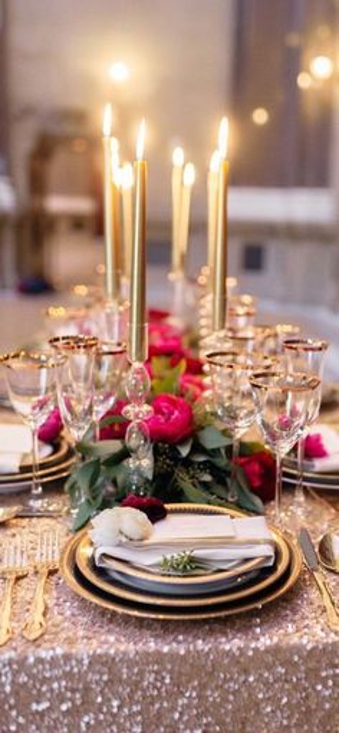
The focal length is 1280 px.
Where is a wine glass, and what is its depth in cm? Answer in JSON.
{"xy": [313, 367], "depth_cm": 201.1}
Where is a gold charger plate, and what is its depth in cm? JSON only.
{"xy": [173, 611], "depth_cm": 152.4}
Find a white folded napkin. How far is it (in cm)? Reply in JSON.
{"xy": [197, 541], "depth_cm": 160.2}
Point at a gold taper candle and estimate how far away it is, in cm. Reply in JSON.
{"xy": [138, 260], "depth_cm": 171.2}
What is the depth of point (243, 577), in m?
1.571
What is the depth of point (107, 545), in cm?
158.7
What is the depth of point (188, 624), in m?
1.529
